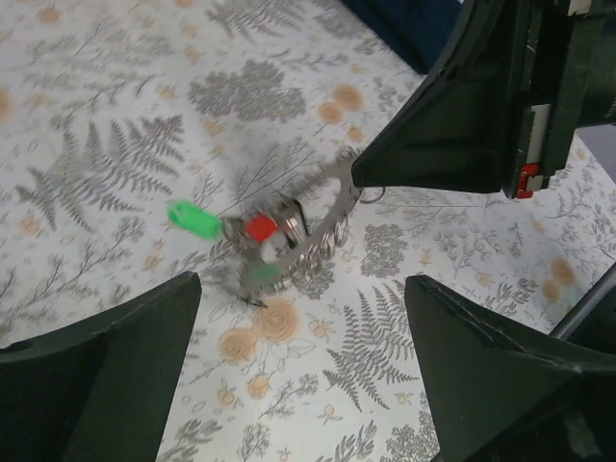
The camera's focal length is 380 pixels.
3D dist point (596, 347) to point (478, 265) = 0.168 meters
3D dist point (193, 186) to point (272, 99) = 0.144 meters
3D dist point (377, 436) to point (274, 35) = 0.456 meters
